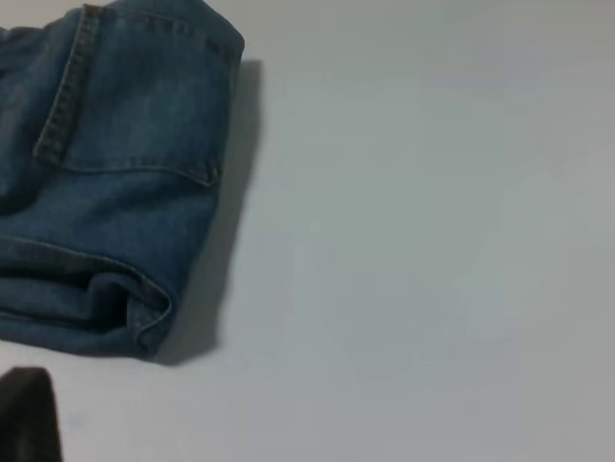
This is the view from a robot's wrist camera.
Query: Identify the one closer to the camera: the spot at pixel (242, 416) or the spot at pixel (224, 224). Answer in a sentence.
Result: In the comparison between the spot at pixel (242, 416) and the spot at pixel (224, 224), the closer to the camera is the spot at pixel (242, 416).
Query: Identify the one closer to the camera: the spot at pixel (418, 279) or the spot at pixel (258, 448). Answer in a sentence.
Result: In the comparison between the spot at pixel (418, 279) and the spot at pixel (258, 448), the closer to the camera is the spot at pixel (258, 448).
